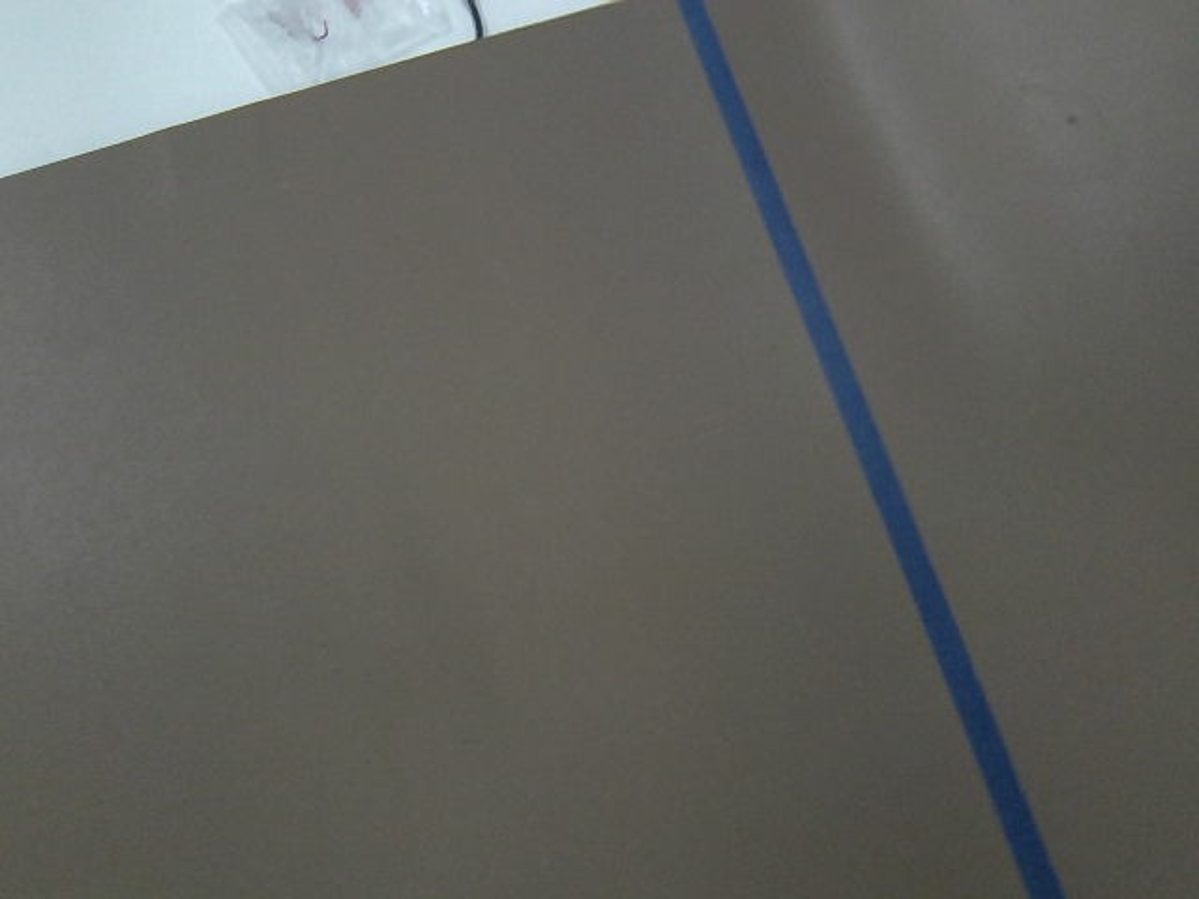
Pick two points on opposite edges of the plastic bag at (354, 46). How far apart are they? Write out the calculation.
Real size ≈ 11.2 cm
Opposite edges: (236, 46), (420, 46)
Size in the image = 420 − 236 = 184 px
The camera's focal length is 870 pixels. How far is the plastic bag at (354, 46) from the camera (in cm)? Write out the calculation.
Distance = focal length × real size / size in the image = 870 × 11.2 / 184 = 53.0 cm
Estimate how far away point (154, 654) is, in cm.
31.1
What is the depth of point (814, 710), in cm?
28.2
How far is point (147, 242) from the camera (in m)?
0.362
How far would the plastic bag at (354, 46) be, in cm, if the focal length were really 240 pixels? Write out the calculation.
Distance = focal length × real size / size in the image = 240 × 11.2 / 184 = 14.6 cm
